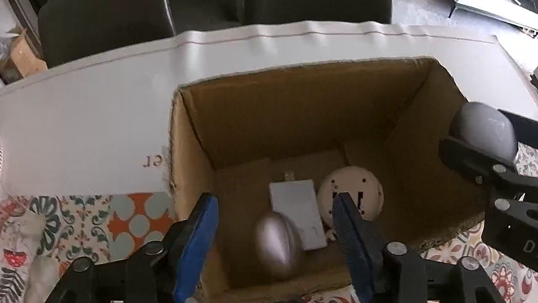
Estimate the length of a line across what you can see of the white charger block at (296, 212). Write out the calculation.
Actual span ≈ 7.3 cm
Edge pixels: (290, 181), (305, 250)
Apparent span = √((305 - 290)² + (250 - 181)²) = 71 px
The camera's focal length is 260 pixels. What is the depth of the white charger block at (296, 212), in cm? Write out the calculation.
Depth = focal length · actual span / apparent span = 260 · 7.3 / 71 = 26.7 cm
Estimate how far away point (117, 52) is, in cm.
43.3
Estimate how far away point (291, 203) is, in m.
0.259
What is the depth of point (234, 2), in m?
1.485
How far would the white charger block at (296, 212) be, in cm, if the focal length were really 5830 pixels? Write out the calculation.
Depth = focal length · actual span / apparent span = 5830 · 7.3 / 71 = 599.4 cm
